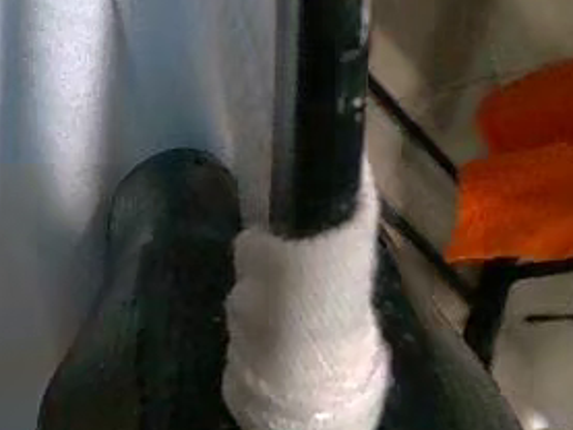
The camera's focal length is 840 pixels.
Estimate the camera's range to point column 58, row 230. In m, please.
0.095 m
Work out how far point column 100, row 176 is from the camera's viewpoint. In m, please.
0.091 m
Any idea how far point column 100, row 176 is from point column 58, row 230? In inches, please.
0.4 in
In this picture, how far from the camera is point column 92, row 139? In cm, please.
9.0 cm
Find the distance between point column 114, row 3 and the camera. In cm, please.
8.6 cm
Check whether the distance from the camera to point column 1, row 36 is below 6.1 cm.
nope
